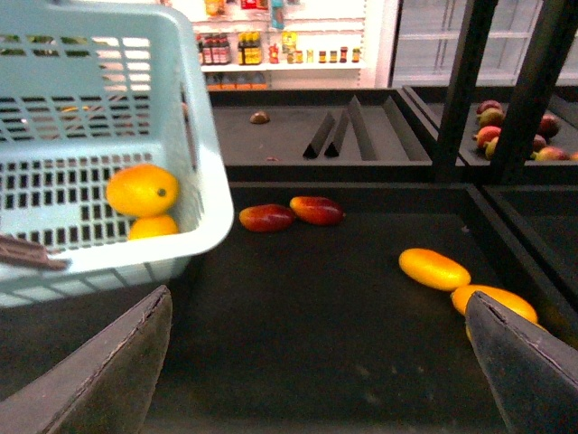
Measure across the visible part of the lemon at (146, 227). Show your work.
Actual span: about 5.2 cm
Endpoints: (130, 230), (176, 223)
Apparent span = sqrt((176 - 130)^2 + (230 - 223)^2) = 47 px
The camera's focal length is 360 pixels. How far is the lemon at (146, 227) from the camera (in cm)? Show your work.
Depth = focal length * actual span / apparent span = 360 * 5.2 / 47 = 39.8 cm
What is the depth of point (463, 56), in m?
0.707
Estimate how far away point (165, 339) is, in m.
0.096
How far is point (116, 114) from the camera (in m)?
0.446
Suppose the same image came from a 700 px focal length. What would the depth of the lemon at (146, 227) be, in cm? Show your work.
Depth = focal length * actual span / apparent span = 700 * 5.2 / 47 = 77.4 cm
